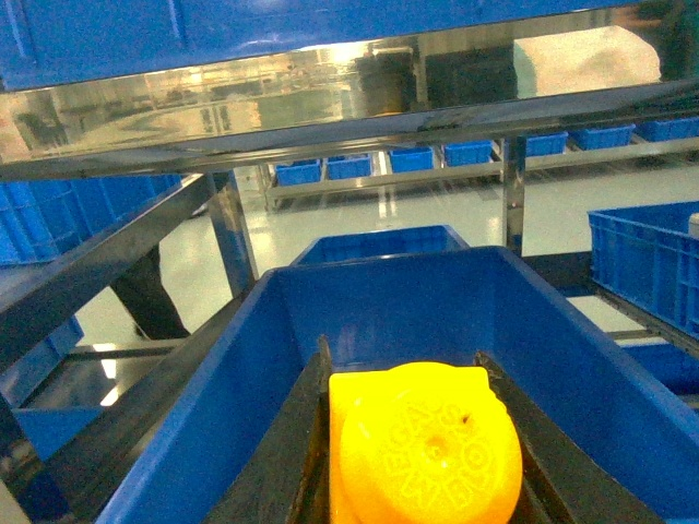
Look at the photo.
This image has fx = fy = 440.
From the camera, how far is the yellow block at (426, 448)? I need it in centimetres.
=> 6.5 cm
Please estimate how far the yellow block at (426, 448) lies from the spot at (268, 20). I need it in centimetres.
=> 26.8 cm
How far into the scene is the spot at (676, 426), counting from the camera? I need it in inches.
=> 10.5 in
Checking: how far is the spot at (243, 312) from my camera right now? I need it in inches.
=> 20.8 in
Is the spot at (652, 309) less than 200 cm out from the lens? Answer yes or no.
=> Yes
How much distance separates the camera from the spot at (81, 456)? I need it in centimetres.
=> 50.7 cm
